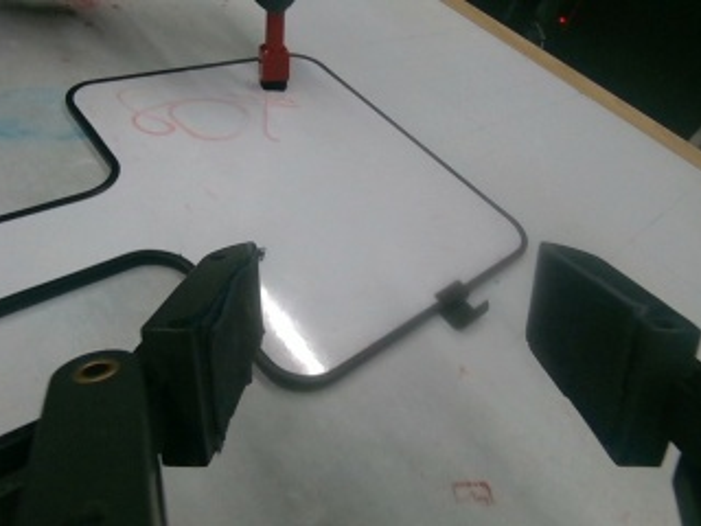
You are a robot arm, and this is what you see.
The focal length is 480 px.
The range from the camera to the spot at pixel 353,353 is 6.9 in.
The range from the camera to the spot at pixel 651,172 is 13.4 in.
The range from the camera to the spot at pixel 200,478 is 5.5 in.
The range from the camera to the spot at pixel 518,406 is 7.2 in.
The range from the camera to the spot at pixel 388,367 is 7.1 in.
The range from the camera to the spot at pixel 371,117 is 11.5 in.
